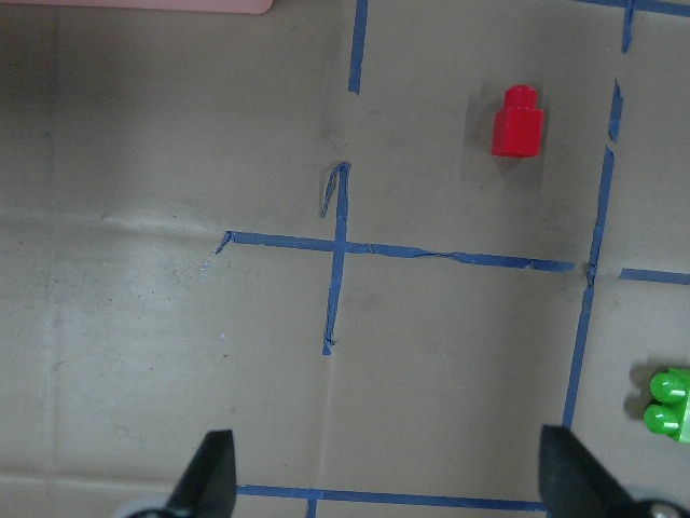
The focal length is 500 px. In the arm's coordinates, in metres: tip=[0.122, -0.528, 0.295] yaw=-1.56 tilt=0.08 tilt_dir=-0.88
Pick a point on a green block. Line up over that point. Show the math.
Green block: at (666, 418)
Going straight down, the gripper lands at: (341, 302)
Offset right in the picture: about 0.300 m
Offset up in the picture: about -0.115 m
Picture right, in the arm's axes = (cos(yaw), sin(yaw)) = (cos(-1.56), sin(-1.56)) = (0.011, -1.000)
Picture up, in the arm's axes = (-sin(yaw), cos(yaw)) = (1.000, 0.011)
Move = offset right * picture right + offset up * picture up = 0.300 * (0.011, -1.000) + (-0.115) * (1.000, 0.011) = (-0.112, -0.301) m
New position = tip + move = (0.122, -0.528) + (-0.112, -0.301) = (0.010, -0.829) m
Length of the move = sqrt((-0.112)^2 + (-0.301)^2) = 0.321 m
Lined up to begin with (within 0.02 m)? 0.321 >= 0.02, so no
